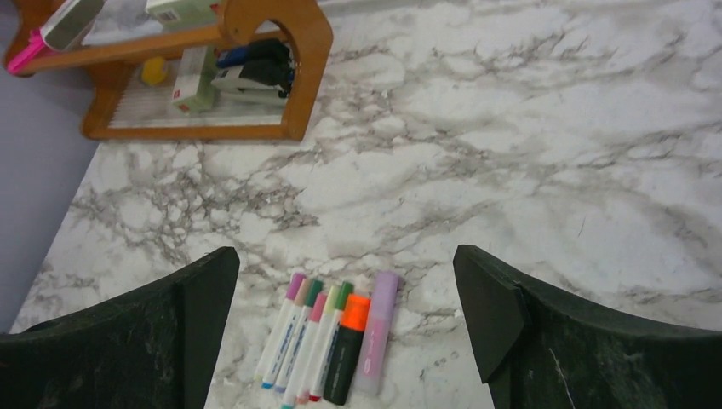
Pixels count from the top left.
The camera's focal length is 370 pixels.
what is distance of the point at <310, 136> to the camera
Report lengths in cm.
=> 50.1 centimeters
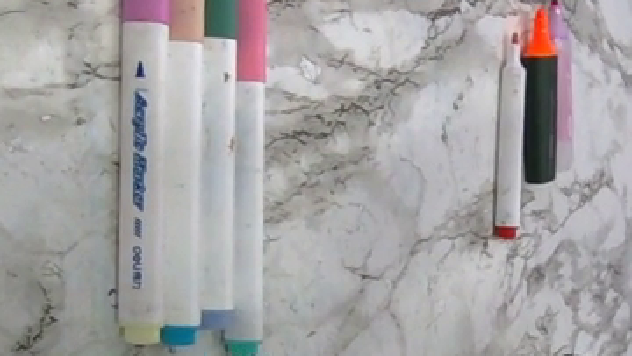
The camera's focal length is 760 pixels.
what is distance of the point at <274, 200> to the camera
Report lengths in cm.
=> 28.4 centimeters
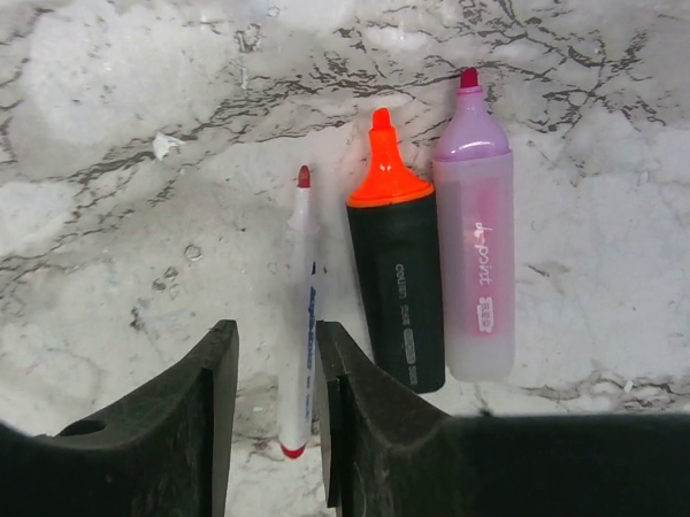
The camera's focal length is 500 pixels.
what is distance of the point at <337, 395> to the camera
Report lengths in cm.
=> 9.6 centimeters
